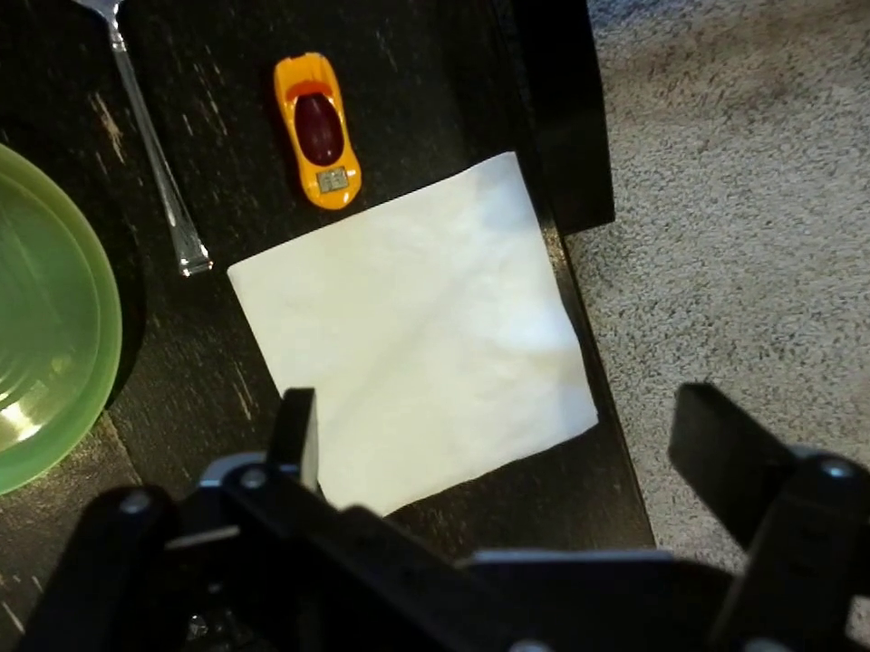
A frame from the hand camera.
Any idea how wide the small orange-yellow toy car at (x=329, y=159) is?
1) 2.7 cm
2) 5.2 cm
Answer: 1) 2.7 cm
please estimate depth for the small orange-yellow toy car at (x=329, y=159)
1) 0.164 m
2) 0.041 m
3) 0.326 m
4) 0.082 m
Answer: 3) 0.326 m
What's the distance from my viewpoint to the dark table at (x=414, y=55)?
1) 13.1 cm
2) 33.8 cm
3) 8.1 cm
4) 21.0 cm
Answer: 2) 33.8 cm
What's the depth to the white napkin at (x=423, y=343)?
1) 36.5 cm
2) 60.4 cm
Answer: 1) 36.5 cm
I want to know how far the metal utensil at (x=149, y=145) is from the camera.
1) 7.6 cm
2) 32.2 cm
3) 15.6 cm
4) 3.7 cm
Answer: 2) 32.2 cm
